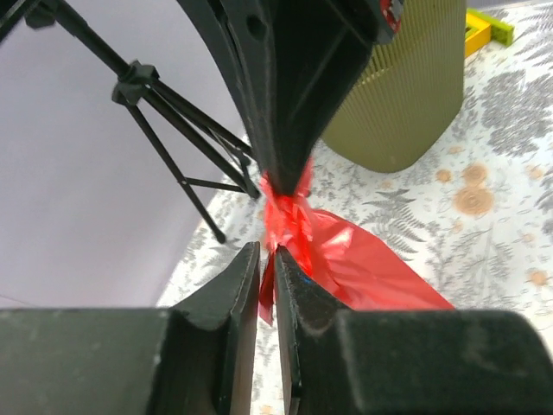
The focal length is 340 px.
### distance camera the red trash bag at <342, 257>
Roughly 6.9 inches.

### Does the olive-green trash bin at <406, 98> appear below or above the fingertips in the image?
Above.

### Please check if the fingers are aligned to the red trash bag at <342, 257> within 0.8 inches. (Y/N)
N.

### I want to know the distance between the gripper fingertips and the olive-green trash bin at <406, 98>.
Roughly 13.8 inches.

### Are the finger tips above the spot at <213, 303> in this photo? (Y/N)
Y.

